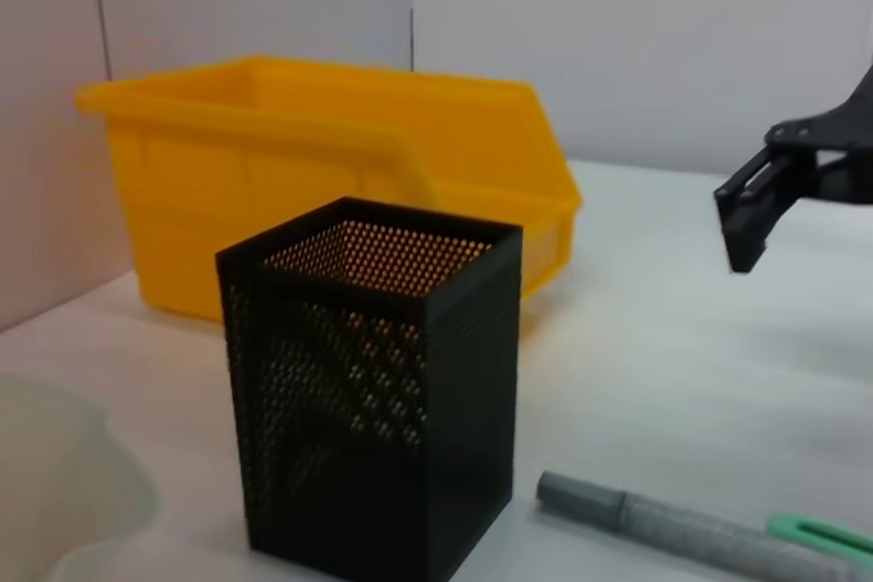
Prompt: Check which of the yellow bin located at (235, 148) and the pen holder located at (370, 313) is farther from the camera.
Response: The yellow bin.

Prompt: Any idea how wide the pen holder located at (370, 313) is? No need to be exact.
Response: 10 centimetres.

